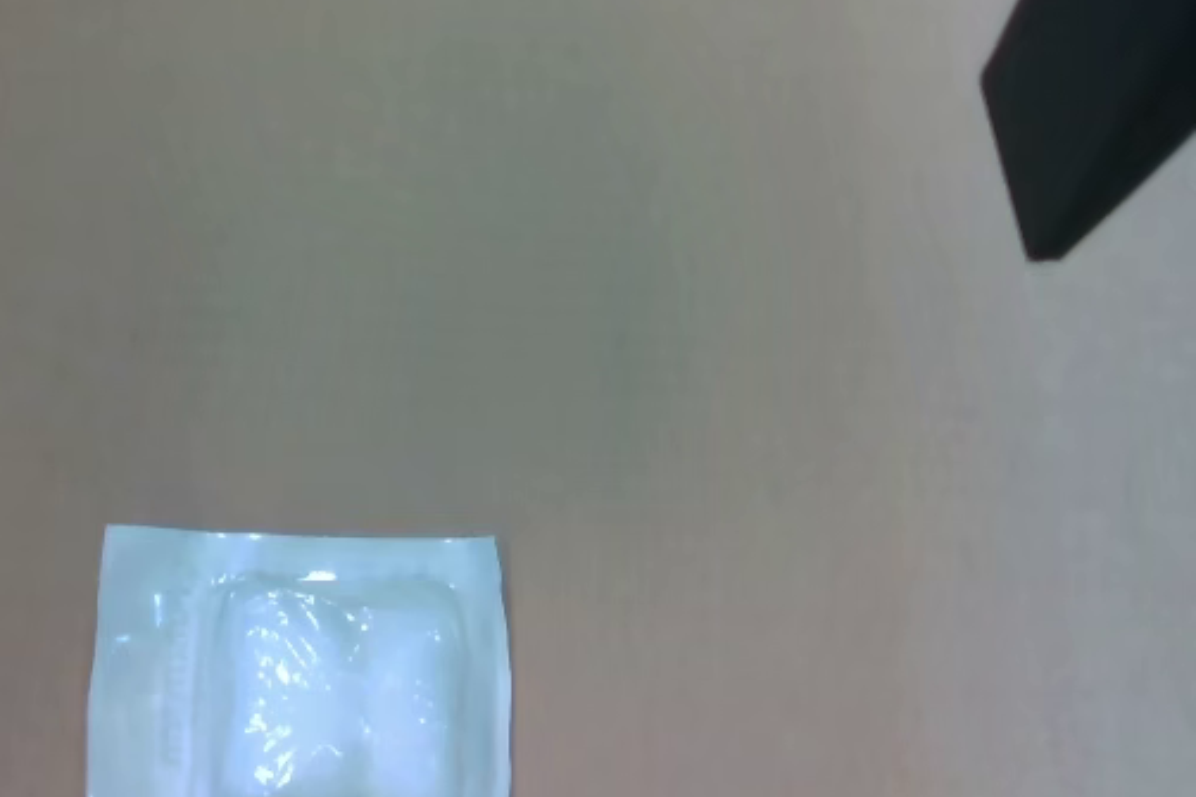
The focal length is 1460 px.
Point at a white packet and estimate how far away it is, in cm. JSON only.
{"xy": [274, 672], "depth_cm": 28.0}
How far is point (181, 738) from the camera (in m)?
0.30
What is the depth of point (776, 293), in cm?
36.0
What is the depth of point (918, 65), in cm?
39.2
